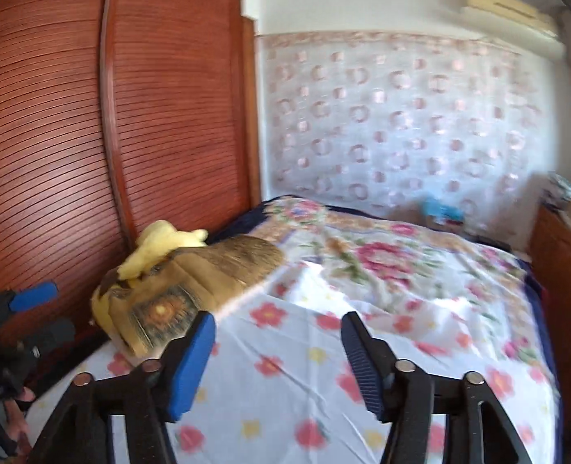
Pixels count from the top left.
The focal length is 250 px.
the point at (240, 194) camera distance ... 129 centimeters
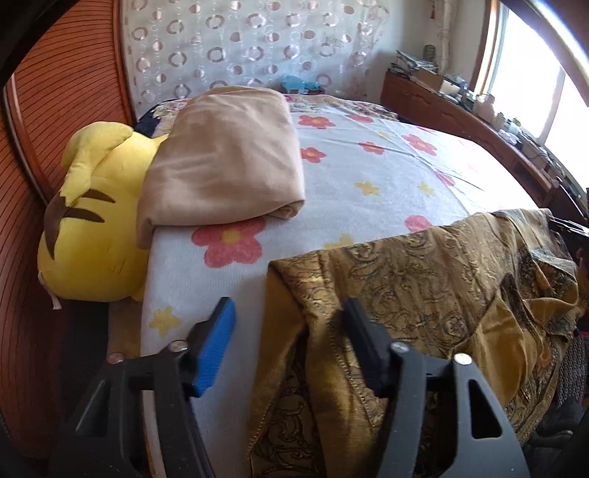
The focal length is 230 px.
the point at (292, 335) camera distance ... 10 centimeters
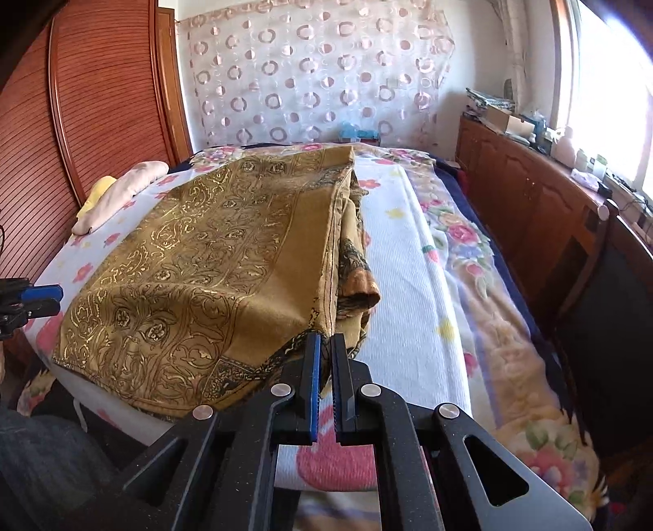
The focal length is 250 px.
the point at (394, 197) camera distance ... 31 centimeters
